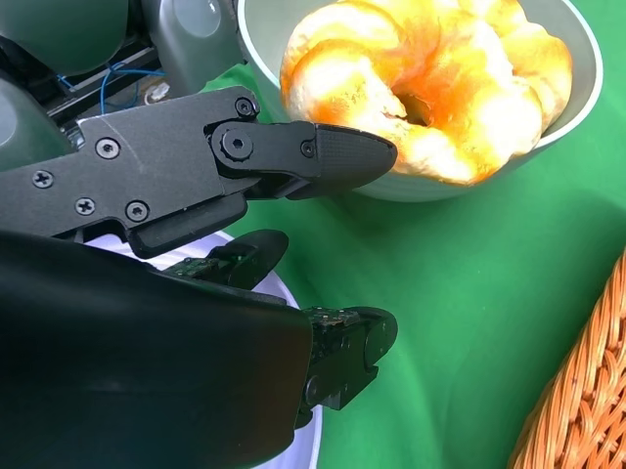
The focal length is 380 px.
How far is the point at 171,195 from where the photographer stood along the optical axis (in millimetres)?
101

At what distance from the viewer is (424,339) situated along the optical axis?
21.8cm

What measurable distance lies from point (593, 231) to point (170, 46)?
1.422ft

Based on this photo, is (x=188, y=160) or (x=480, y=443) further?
(x=480, y=443)

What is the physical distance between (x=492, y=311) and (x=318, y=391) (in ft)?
0.502

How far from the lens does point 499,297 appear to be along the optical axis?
0.237 metres

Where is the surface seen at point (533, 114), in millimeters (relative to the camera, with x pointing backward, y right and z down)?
(-144, 83, -46)

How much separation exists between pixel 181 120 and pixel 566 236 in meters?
0.268

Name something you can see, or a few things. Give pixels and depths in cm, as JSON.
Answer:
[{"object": "bread", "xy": [430, 82], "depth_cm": 15.8}]

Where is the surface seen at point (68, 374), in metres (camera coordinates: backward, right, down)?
(-0.061, -0.041, 0.023)

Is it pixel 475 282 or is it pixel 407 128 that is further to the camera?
pixel 475 282

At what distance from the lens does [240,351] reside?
8.4 cm

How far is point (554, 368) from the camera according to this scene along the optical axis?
0.720 feet

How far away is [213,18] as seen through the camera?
413 mm

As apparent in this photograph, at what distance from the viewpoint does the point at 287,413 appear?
0.098 meters

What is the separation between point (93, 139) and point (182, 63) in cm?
38.4

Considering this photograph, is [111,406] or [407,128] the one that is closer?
[111,406]

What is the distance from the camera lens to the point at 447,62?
154 mm
